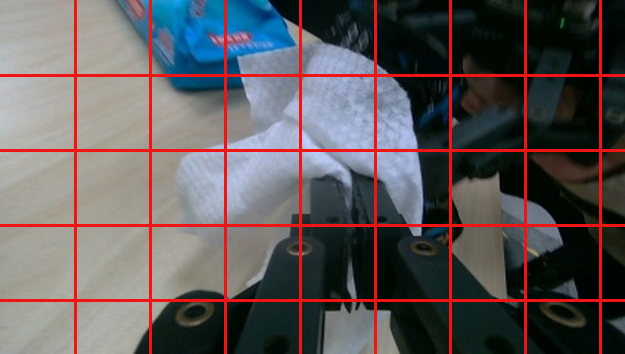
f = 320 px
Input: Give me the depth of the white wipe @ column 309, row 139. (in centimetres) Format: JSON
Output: {"answer_cm": 9.9}
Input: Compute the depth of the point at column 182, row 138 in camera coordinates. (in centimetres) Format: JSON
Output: {"answer_cm": 22.5}
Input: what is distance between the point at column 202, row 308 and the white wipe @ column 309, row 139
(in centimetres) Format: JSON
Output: {"answer_cm": 5.7}
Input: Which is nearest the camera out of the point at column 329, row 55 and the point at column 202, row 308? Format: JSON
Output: {"answer": "point at column 202, row 308"}
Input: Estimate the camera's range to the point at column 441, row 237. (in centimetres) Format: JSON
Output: {"answer_cm": 16.8}
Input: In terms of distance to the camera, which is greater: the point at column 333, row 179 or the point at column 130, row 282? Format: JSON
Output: {"answer": "point at column 130, row 282"}
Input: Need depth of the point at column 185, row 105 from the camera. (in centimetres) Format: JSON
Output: {"answer_cm": 24.8}
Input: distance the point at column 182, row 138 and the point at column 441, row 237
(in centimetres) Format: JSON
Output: {"answer_cm": 18.0}
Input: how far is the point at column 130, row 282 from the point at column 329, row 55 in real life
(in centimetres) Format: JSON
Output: {"answer_cm": 13.7}
